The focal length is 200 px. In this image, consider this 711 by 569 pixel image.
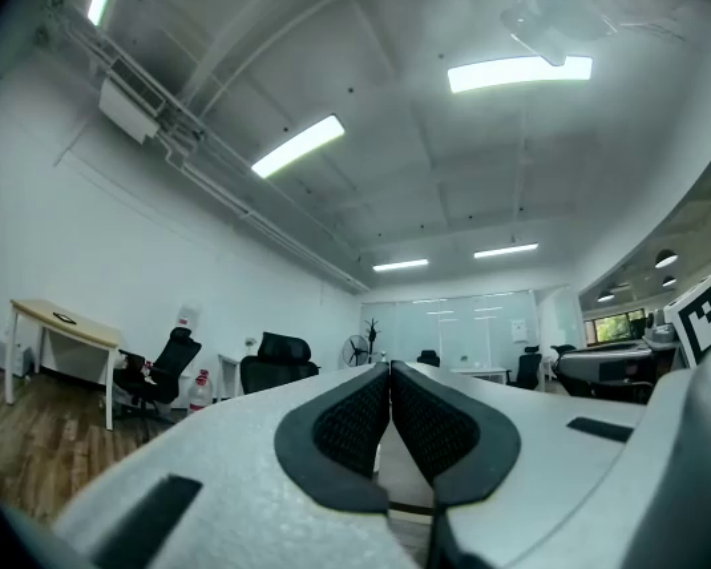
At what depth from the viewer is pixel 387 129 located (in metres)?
2.135

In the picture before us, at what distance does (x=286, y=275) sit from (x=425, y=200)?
2.952 meters

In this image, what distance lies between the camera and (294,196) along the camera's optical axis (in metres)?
3.599

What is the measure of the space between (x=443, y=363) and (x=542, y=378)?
81.35 inches

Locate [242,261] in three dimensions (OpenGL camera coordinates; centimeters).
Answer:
(-179.6, 33.7, -302.3)

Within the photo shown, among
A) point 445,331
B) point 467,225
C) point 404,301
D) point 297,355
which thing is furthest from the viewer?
point 404,301

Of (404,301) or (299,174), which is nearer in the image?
(299,174)

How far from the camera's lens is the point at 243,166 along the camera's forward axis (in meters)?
2.505

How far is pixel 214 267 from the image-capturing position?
2.647 metres

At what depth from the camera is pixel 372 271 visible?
564.0 cm

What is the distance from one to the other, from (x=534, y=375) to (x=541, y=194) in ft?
10.959

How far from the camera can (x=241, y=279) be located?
9.808ft

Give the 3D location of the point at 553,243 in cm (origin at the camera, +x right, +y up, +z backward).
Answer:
(456.3, 84.7, -328.8)

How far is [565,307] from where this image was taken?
292.7 centimetres

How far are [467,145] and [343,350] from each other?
4.856 m

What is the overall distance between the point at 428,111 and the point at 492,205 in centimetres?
227.1

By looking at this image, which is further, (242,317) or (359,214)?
(359,214)

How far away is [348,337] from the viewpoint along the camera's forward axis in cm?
517.3

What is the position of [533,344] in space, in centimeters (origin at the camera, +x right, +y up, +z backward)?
(354.4, -134.3, -311.1)

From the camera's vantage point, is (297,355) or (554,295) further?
(554,295)

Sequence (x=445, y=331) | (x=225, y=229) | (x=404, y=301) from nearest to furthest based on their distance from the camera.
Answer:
(x=225, y=229), (x=445, y=331), (x=404, y=301)

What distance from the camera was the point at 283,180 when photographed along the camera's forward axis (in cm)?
321.4

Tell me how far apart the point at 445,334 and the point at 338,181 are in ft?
12.484
